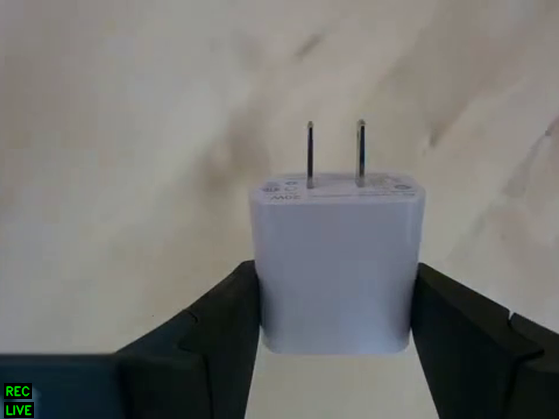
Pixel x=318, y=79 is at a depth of 21.4 cm.
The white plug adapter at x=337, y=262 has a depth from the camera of 8.7 cm.
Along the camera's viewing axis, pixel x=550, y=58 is 24.2 cm out.
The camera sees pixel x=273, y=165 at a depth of 20.6 cm.
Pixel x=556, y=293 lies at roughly 23.2 cm from the camera.
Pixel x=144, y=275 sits 19.2 cm from the camera.
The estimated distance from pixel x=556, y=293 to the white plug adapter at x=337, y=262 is 22.1 cm.
